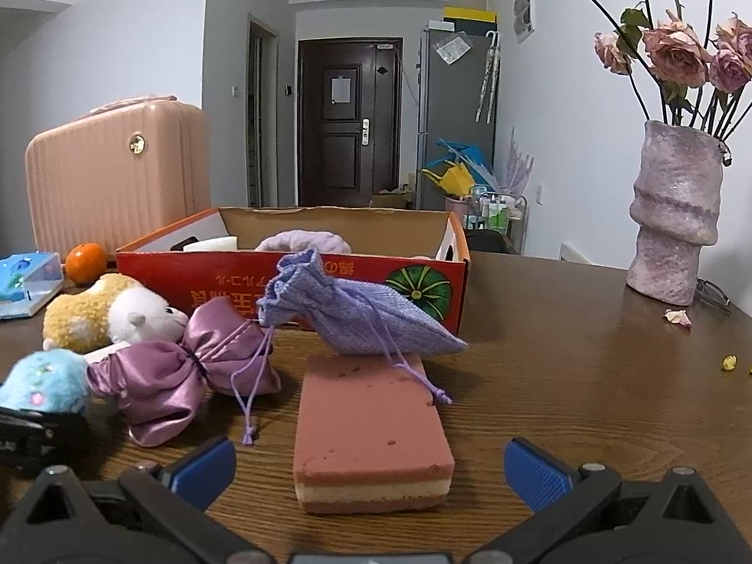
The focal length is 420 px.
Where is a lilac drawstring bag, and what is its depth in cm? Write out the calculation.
Position in the image: (360, 320)
Opposite edges: (351, 354), (376, 283)
Apparent span = √((376 - 351)² + (354 - 283)²) = 75 px
True span ≈ 4.3 cm
Depth = focal length · true span / apparent span = 420 · 4.3 / 75 = 24.1 cm
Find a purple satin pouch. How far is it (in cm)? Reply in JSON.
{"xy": [171, 381], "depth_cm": 21.3}
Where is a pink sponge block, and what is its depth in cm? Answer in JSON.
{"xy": [371, 426], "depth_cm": 19.6}
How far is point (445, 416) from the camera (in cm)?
25.6
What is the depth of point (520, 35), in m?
1.735
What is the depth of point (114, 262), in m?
0.540
